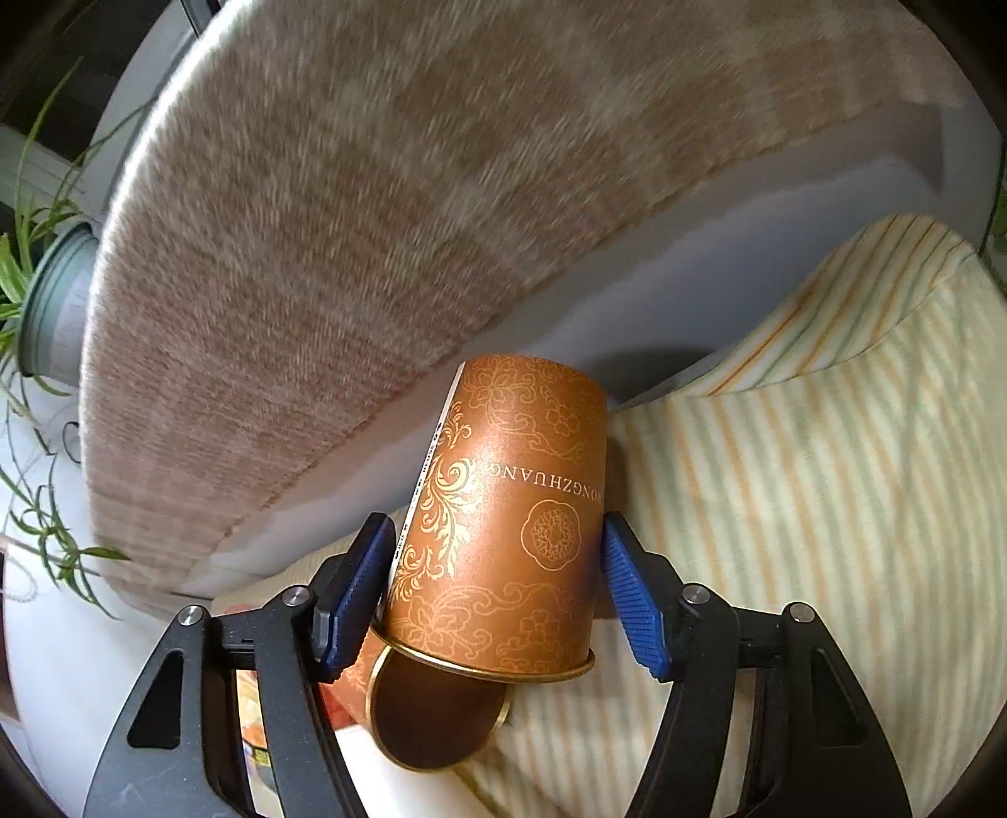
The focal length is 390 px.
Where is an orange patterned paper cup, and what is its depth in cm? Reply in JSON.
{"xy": [498, 555], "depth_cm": 9.0}
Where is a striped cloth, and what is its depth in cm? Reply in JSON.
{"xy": [802, 413], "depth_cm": 10.5}
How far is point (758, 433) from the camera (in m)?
0.12
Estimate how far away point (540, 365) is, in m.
0.11
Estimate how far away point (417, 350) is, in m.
0.15
